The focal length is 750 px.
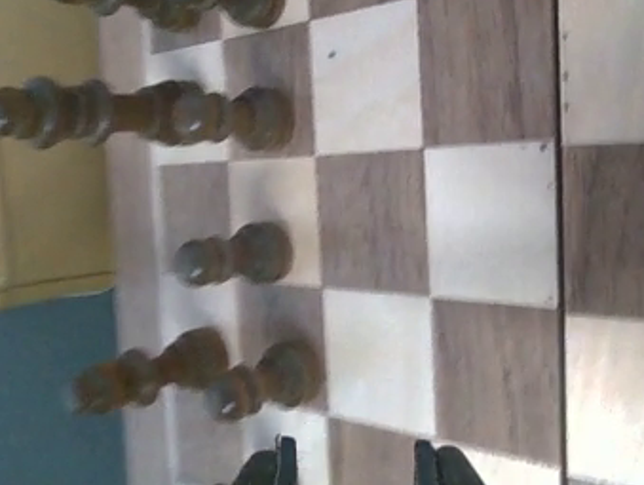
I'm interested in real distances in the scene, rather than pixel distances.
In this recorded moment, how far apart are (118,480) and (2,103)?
0.569 ft

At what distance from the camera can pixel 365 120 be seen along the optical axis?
159 mm

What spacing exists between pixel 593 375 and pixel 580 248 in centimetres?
2.3

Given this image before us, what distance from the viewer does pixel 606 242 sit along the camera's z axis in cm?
12.9

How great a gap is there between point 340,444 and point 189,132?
0.079 metres

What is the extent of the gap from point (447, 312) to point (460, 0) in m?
0.061

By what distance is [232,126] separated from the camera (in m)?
0.167

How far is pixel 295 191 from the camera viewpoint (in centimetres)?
17.5

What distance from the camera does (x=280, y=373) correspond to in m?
0.171

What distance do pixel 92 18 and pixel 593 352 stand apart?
20.4 cm

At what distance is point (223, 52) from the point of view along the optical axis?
18.6cm

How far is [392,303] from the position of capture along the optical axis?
0.526ft

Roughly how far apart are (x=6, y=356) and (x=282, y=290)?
0.204m

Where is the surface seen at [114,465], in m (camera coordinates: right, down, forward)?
(-0.079, 0.085, 0.285)

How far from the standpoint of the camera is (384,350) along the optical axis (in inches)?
6.43

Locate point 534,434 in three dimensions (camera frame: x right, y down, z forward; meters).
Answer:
(0.041, 0.037, 0.142)

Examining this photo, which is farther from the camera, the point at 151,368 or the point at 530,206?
the point at 151,368

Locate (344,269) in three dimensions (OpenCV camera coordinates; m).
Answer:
(0.005, 0.006, 0.168)

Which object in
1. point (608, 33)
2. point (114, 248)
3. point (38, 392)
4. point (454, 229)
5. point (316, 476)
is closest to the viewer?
point (608, 33)

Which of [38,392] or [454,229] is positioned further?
[38,392]

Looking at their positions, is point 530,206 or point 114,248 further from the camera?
point 114,248

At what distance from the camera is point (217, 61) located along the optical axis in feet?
0.617

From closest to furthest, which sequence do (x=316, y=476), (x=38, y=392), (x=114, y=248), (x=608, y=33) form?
(x=608, y=33)
(x=316, y=476)
(x=114, y=248)
(x=38, y=392)
